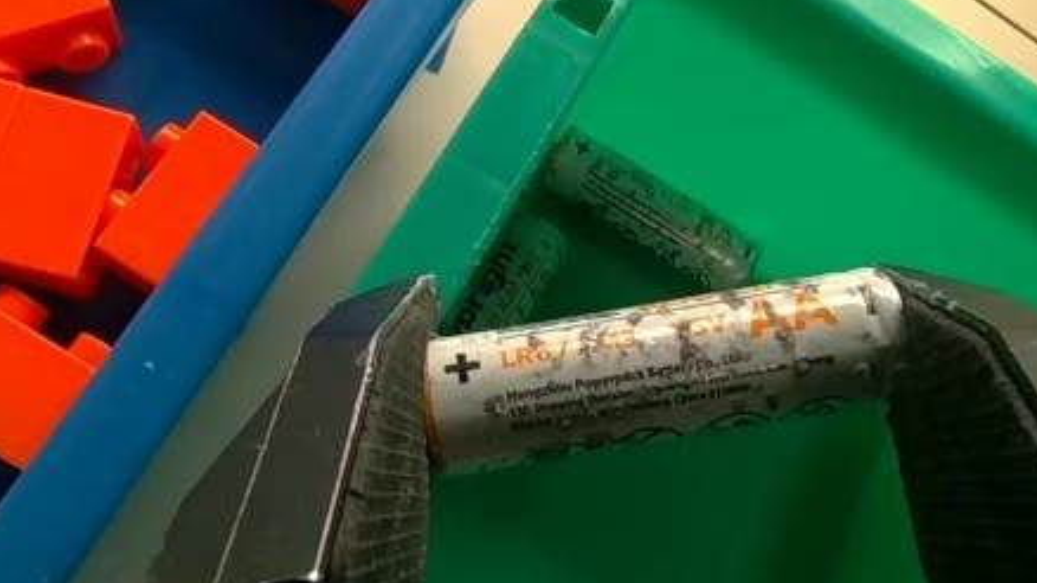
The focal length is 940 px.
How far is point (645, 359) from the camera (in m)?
0.09
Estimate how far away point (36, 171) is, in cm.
14.7
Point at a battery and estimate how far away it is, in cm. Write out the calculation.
Pixel: (775, 351)
Endpoints: (429, 408), (901, 331)
Size in pixels = sqrt((901 - 429)^2 + (408 - 331)^2) = 478 px
Actual size: about 4.6 cm
Depth = focal length * actual size / size in pixels = 940 * 4.6 / 478 = 9.0 cm
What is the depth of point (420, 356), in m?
0.09
